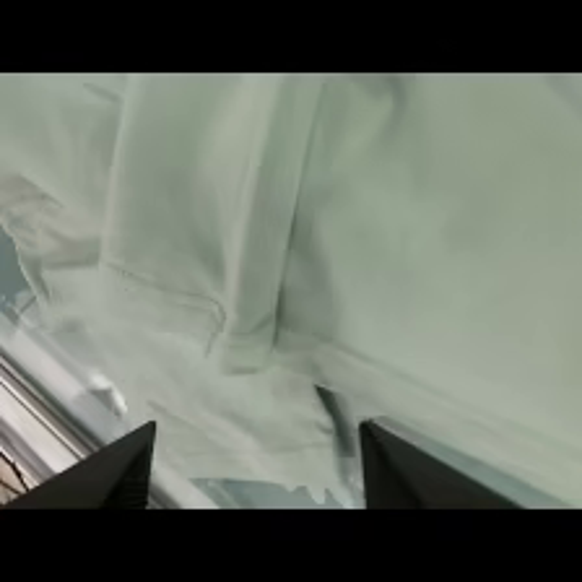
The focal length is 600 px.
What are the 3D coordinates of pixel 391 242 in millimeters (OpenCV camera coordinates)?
(50, -29, 215)

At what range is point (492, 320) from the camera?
204mm

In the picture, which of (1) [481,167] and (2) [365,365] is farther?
(2) [365,365]

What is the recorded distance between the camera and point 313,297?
24.9 centimetres

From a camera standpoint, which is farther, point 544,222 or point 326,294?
point 326,294

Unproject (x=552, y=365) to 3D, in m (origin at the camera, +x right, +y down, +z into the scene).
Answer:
(0.099, 0.013, 0.197)

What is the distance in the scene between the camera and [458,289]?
207 mm

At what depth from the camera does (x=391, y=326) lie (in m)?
0.231

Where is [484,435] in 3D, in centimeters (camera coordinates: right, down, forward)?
(8.8, 4.2, 22.7)

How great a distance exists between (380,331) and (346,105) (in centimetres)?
8.6

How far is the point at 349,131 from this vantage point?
0.672 feet

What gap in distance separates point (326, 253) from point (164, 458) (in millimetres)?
248

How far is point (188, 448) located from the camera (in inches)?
15.63

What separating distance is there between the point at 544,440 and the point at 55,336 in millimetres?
341

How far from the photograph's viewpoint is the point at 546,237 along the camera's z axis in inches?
7.11

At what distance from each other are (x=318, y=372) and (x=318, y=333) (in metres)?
0.021

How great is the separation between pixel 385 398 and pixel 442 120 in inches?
4.54

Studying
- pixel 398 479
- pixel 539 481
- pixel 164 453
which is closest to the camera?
pixel 398 479

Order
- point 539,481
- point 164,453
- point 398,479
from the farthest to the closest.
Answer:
point 164,453 → point 539,481 → point 398,479

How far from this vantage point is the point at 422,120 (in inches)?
7.44

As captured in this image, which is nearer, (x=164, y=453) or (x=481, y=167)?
(x=481, y=167)

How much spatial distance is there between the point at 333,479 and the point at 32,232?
0.240 meters

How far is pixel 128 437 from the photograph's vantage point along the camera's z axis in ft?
0.582
